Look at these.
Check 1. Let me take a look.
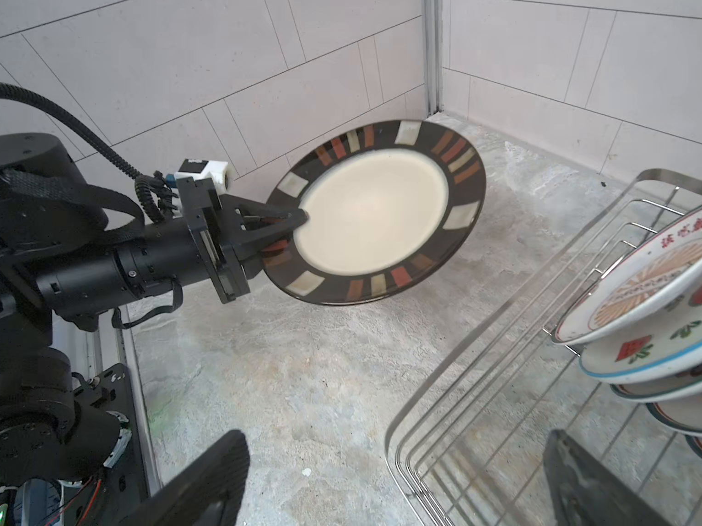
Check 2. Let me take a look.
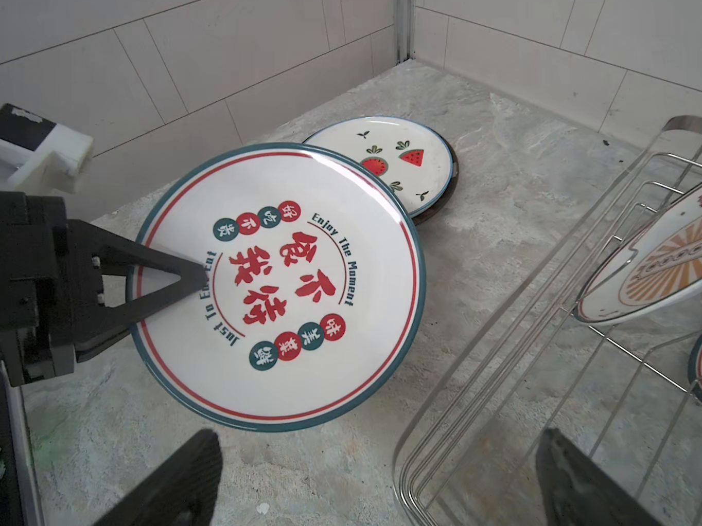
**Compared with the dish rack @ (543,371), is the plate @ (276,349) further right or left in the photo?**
Left.

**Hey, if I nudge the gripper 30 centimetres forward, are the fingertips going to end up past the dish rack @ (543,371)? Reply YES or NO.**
YES.

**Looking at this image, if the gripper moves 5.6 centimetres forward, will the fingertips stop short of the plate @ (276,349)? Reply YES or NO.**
YES.

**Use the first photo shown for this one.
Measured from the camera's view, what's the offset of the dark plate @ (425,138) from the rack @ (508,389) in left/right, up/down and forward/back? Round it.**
Left: 9 centimetres / up: 25 centimetres / back: 0 centimetres.

